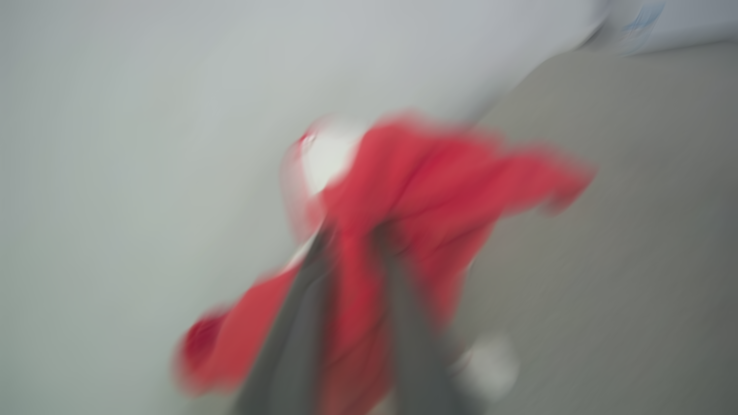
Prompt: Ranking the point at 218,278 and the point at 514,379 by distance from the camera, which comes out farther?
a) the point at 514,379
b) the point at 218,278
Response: b

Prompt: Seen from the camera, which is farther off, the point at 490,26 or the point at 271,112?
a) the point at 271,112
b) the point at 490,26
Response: b

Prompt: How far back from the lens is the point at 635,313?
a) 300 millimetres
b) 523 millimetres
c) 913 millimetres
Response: a

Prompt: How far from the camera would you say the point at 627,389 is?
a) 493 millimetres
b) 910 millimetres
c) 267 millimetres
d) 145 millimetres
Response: c

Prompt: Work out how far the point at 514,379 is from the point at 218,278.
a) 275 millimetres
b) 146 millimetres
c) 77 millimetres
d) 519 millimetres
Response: d

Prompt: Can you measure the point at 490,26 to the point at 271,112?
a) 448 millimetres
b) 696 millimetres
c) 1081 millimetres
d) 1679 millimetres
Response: a

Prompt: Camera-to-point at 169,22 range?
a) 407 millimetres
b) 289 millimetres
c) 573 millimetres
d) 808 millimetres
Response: b

